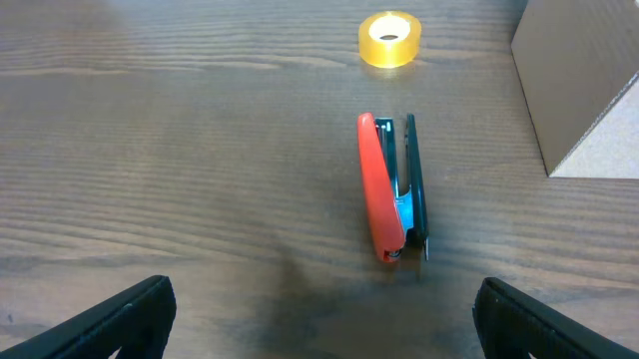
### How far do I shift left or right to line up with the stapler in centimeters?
right by 4.2 cm

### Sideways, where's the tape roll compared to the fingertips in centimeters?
right by 6.0 cm

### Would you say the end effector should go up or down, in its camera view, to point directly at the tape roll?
up

